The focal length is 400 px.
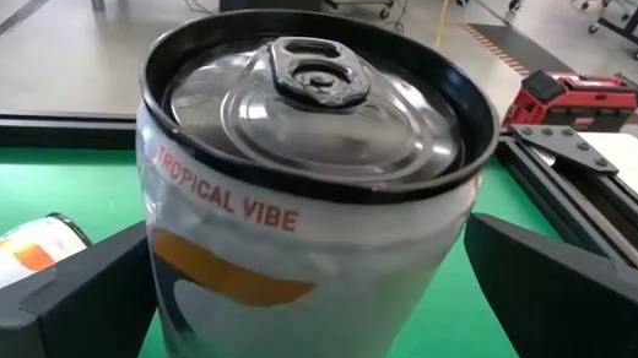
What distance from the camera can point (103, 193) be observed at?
0.243m

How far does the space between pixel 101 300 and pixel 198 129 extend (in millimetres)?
36

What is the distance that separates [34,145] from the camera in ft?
0.853

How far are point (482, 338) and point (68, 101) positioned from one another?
1.917 m

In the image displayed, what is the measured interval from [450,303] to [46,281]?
211mm

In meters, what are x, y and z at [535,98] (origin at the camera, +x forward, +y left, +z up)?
(1.785, -0.938, 0.351)

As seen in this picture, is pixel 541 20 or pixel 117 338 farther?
pixel 541 20

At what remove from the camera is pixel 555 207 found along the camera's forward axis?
29.6cm

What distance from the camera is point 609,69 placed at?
3.182 m

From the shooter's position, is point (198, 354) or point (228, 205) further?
point (198, 354)

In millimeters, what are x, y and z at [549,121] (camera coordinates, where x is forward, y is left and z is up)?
(1814, -1009, 253)

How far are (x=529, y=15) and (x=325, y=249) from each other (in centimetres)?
467.7

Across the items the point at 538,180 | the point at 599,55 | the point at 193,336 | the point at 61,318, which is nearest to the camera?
the point at 61,318

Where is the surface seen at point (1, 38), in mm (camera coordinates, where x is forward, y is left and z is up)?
(1962, 1679, 744)

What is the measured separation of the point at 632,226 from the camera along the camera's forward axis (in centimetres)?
29.9

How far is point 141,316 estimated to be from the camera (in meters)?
0.086

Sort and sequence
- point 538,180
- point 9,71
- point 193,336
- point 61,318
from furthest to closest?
point 9,71 > point 538,180 > point 193,336 > point 61,318

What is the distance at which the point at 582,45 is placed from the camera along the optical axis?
11.524ft

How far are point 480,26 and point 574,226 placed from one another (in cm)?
367.2

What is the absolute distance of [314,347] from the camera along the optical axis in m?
0.080

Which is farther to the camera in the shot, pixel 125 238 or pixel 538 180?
pixel 538 180

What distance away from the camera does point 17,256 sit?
5.65 inches

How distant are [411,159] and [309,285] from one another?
2.8 cm
